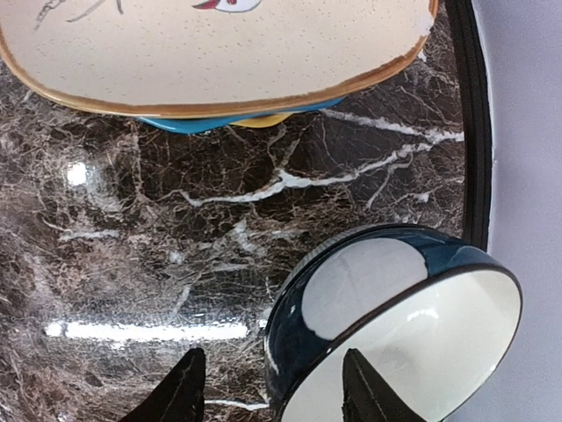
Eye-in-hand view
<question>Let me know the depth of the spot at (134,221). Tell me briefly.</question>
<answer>Approximately 0.17 m.</answer>
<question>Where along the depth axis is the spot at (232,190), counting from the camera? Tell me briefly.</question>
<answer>Close to 0.17 m.</answer>
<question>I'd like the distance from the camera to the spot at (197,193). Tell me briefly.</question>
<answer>0.17 m, roughly.</answer>
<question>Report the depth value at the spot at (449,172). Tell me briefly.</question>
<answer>Estimated at 0.18 m.</answer>
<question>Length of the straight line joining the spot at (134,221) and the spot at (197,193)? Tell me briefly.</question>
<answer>approx 0.04 m</answer>
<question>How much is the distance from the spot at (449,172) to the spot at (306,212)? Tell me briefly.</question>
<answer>Around 0.10 m, point to point.</answer>
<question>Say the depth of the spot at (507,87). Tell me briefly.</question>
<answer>Roughly 0.19 m from the viewpoint.</answer>
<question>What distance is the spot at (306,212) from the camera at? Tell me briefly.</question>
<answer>0.17 m from the camera.</answer>
